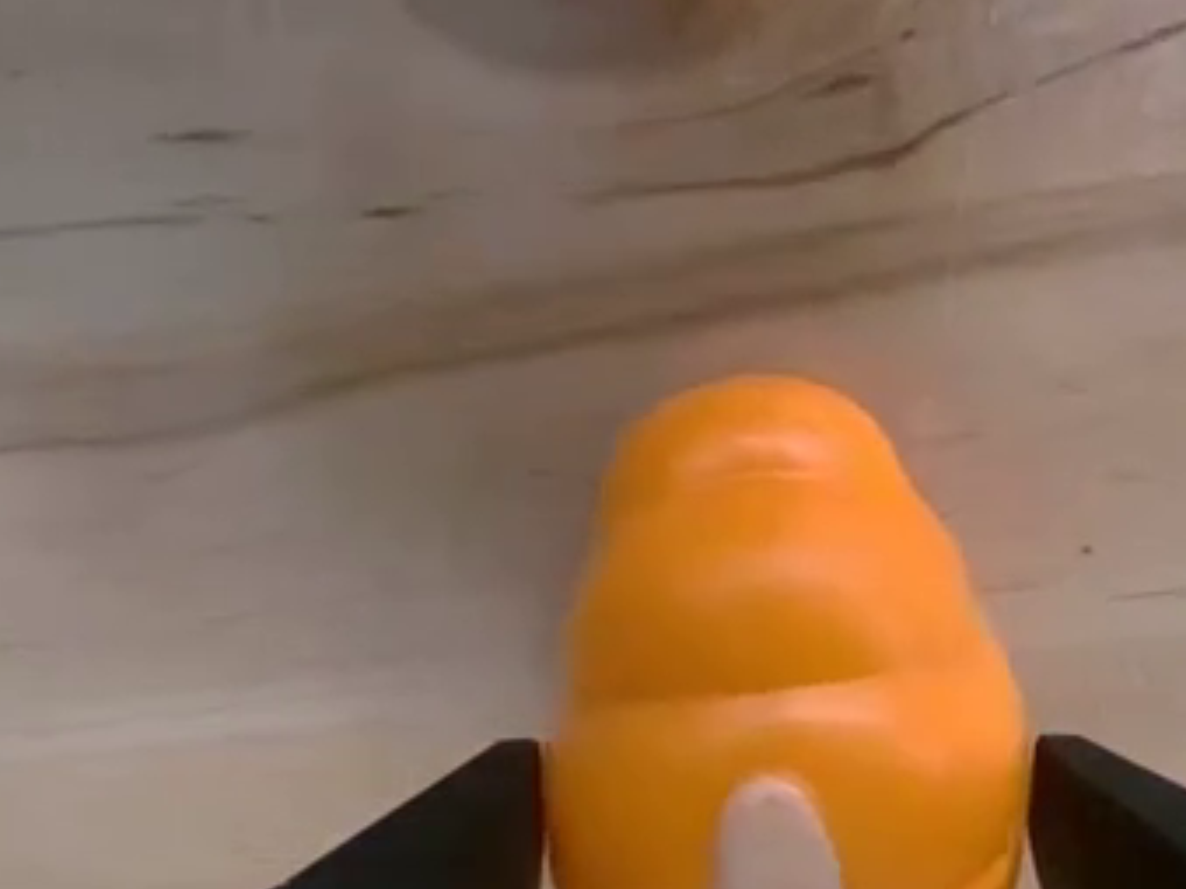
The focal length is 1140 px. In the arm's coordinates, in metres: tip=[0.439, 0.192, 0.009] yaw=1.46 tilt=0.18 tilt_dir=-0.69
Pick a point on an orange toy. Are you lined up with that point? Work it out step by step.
Orange toy: at (792, 740)
Going straight down, the gripper lands at: (805, 786)
Error right in the picture ≈ -0.002 m
Error up in the picture ≈ 0.017 m
Picture right, in the arm's axes = (cos(yaw), sin(yaw)) = (cos(1.46), sin(1.46)) = (0.111, 0.994)
Picture up, in the arm's axes = (-sin(yaw), cos(yaw)) = (-0.994, 0.111)
Move = error right × picture right + error up × picture up = -0.002 × (0.111, 0.994) + 0.017 × (-0.994, 0.111) = (-0.017, 0.000) m
Target = tip + move = (0.439, 0.192) + (-0.017, 0.000) = (0.422, 0.192) m
Distance to move = √((-0.017)² + 0.000²) = 0.017 m
Lined up (within 0.02 m)? 0.017 < 0.02, so yes
